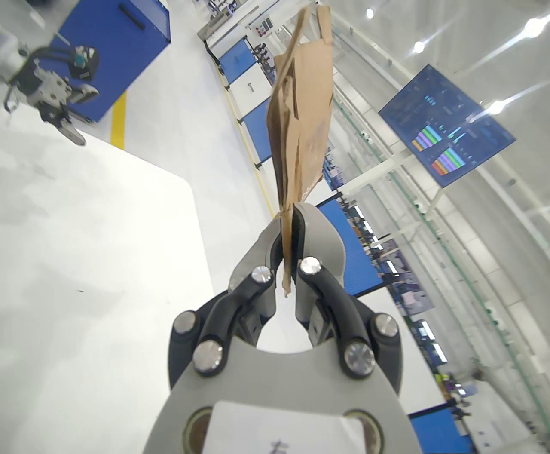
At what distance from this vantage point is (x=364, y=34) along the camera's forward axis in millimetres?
4614

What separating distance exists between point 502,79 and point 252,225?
4.536 m

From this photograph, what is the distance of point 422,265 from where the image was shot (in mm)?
3905

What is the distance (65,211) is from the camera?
1.449 feet

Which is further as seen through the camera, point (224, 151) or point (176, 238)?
point (224, 151)

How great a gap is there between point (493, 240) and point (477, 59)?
3.074 meters

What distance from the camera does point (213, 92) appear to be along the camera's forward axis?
4625 mm

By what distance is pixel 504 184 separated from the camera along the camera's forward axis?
11.636 ft

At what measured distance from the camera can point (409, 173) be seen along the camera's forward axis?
411.4 cm

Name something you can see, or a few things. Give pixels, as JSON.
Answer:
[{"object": "carton", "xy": [301, 124]}]

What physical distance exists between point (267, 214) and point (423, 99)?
10.639 feet

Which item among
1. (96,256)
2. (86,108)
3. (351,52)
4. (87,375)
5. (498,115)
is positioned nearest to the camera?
(87,375)

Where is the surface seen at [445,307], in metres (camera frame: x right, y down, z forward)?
(3.080, 1.768, 3.745)

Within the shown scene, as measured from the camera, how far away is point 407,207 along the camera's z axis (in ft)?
13.384

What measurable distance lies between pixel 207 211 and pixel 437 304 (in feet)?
14.434

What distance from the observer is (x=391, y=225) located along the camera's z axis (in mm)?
4159

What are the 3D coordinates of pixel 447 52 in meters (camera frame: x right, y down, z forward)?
(2.916, -2.840, 3.451)

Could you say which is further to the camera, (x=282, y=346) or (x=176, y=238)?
(x=282, y=346)
